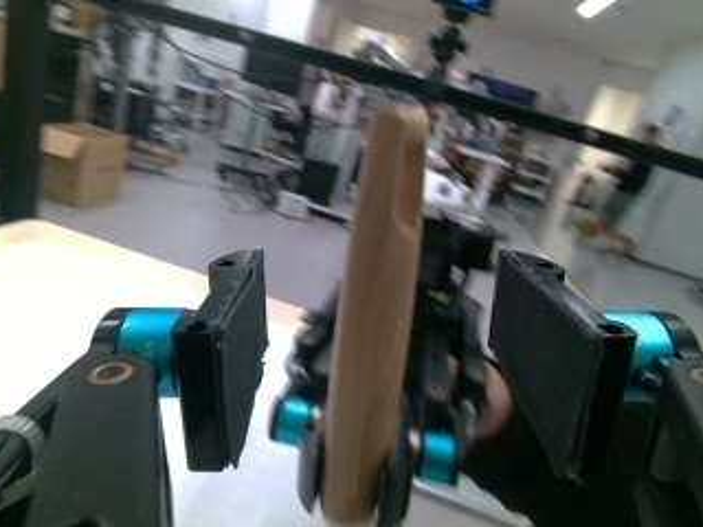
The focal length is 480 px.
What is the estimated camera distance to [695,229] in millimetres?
4225

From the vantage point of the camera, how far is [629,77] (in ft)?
15.744

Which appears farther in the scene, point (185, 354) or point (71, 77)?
point (71, 77)

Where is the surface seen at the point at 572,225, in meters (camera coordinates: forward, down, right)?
(4.707, -0.376, 2.146)

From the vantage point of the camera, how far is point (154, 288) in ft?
1.917

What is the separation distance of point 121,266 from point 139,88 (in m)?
3.240

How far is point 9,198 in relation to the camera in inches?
47.35

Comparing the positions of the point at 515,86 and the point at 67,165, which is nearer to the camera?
the point at 67,165

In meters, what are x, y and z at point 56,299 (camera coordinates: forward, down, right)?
(0.493, 0.039, -0.316)

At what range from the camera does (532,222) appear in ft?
15.582

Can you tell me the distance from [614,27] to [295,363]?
5657 millimetres

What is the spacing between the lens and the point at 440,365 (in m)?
0.194

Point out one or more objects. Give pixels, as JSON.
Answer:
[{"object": "handle", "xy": [378, 297]}]

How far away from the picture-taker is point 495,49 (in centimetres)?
489.6

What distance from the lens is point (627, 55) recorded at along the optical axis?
186.69 inches

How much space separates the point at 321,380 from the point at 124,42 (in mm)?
3479

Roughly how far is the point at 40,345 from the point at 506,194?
481.1 cm
